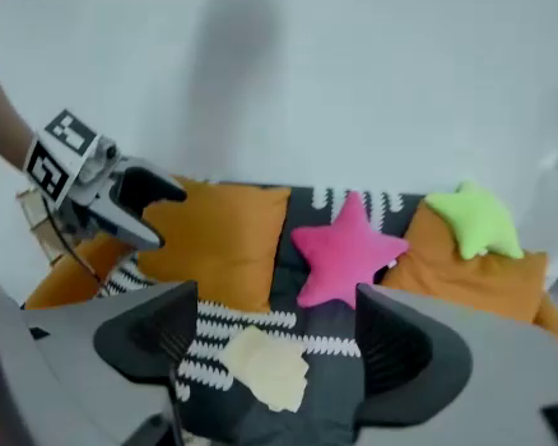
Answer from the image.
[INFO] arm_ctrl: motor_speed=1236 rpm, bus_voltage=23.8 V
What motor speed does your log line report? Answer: 1236 rpm
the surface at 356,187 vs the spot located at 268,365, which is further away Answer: the surface at 356,187
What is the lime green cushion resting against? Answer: An orange cushion
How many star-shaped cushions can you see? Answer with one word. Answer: Two
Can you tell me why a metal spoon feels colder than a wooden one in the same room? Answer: Metal conducts heat away from your hand faster than wood does, so it feels colder even at the same temperature.
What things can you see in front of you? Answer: I can see orange cushions, a pink star cushion, a green star cushion, a dark patterned throw, a cream-coloured cloth, and another gripper with a black-and-white marker on it.
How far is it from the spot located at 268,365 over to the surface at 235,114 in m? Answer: around 0.744m
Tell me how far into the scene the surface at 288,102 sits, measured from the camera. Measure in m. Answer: around 0.509m
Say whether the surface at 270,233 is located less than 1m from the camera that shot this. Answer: yes
